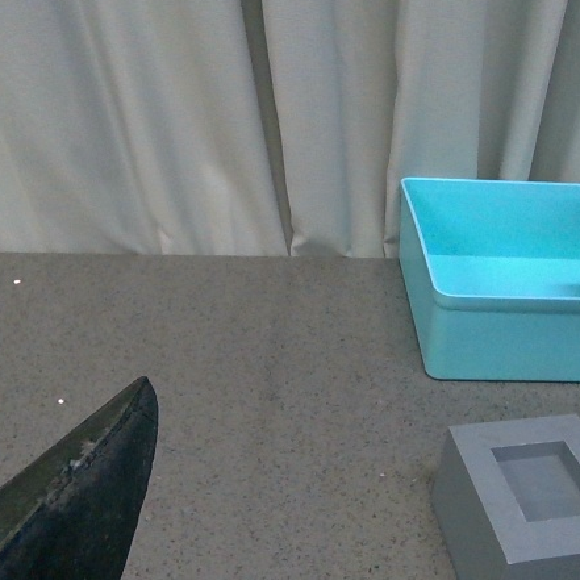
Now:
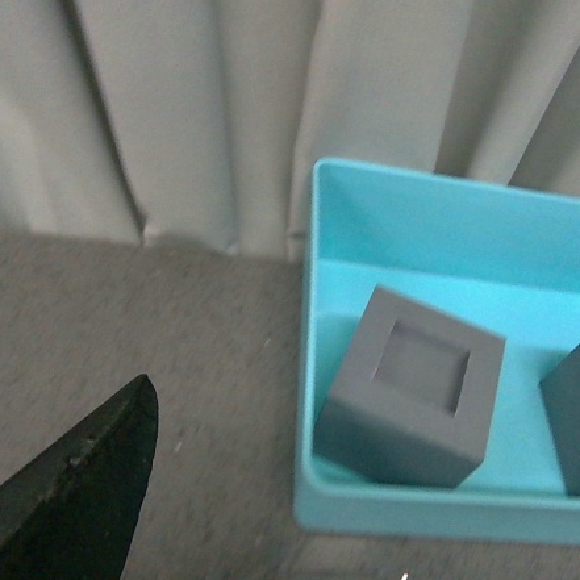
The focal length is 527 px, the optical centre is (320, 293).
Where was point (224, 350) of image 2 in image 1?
[358, 302]
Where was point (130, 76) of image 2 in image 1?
[297, 132]
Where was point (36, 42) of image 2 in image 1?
[243, 123]
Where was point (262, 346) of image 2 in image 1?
[382, 299]
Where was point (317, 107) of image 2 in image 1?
[401, 139]
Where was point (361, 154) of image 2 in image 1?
[429, 169]
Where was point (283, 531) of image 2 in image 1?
[421, 382]
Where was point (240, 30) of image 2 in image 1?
[352, 103]
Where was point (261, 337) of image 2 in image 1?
[380, 295]
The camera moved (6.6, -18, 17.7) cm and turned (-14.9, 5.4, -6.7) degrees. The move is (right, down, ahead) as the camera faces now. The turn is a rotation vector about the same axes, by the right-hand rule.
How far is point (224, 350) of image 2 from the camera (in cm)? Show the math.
In image 1: (358, 302)
Lens distortion: small
Without the rotation = (358, 302) rotated by (14.9, -5.4, 6.7) degrees = (315, 164)
Disparity in y = 164 − 350 = -186 px
Pixels from centre = 164 − 293 = -129 px
Depth = (focal length × move down − pixels from centre × move ahead) ÷ disparity = (527 × (-18) − (-129) × 17.7) ÷ (-186) = (-9486 − (-2283.3)) ÷ (-186) = -7202.7 ÷ (-186) = 38.7 cm
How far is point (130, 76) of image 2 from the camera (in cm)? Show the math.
In image 1: (297, 132)
Lens distortion: small
Without the rotation = (297, 132) rotated by (14.9, -5.4, 6.7) degrees = (271, -42)
Disparity in x = 271 − 130 = 141 px
Pixels from centre = 271 − 320 = -49 px
Depth = (focal length × move right − pixels from centre × move ahead) ÷ disparity = (527 × 6.6 − (-49) × 17.7) ÷ 141 = (3478.2 − (-867.3)) ÷ 141 = 4345.5 ÷ 141 = 30.8 cm
